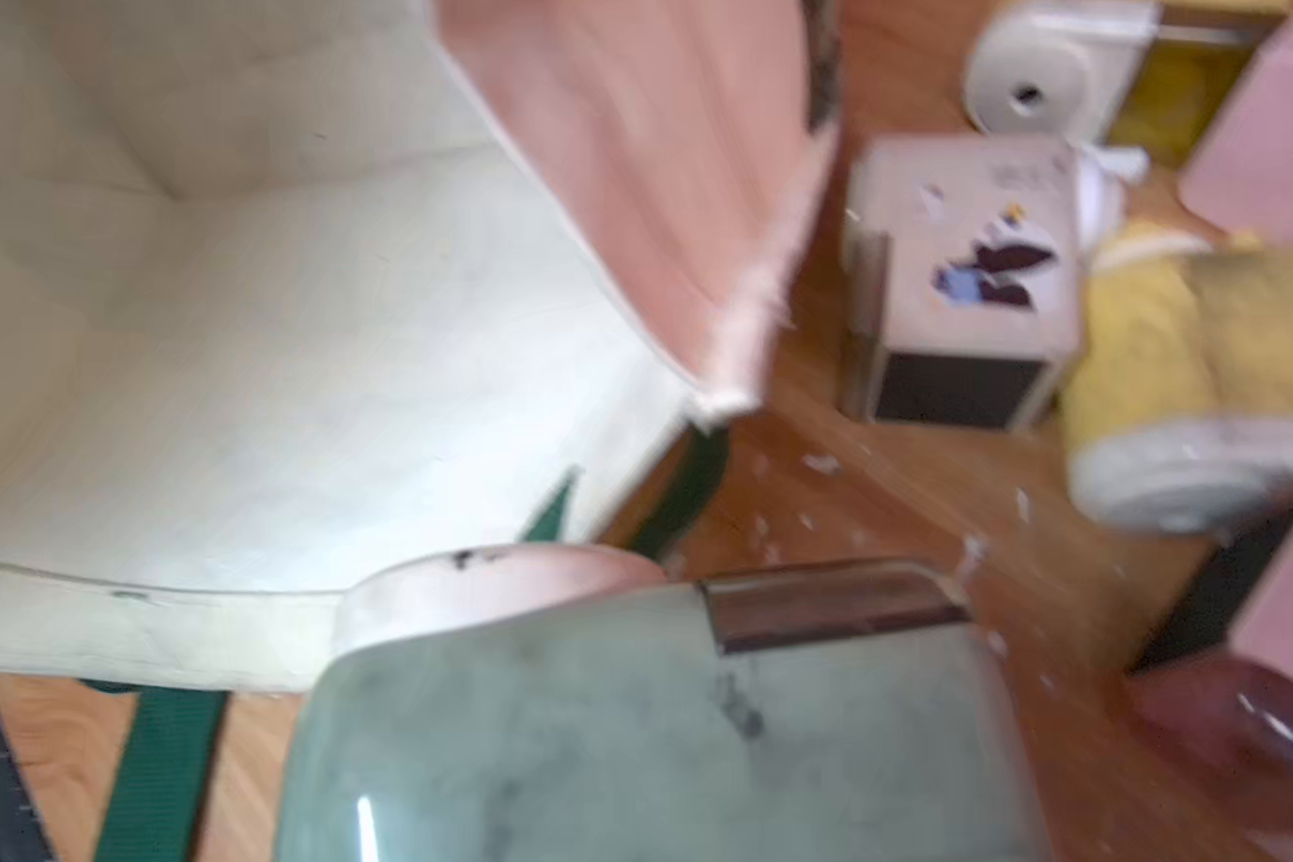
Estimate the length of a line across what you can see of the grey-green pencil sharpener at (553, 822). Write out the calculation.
True size ≈ 7.6 cm
Edges: (280, 822), (1041, 822)
Apparent size = 1041 - 280 = 761 px
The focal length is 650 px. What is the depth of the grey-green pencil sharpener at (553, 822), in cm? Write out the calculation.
Distance = focal length * true size / apparent size = 650 * 7.6 / 761 = 6.5 cm
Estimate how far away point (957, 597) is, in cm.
7.1
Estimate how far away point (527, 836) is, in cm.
6.1
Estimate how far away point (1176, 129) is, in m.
0.225
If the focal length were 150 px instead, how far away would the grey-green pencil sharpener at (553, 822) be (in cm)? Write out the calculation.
Distance = focal length * true size / apparent size = 150 * 7.6 / 761 = 1.5 cm
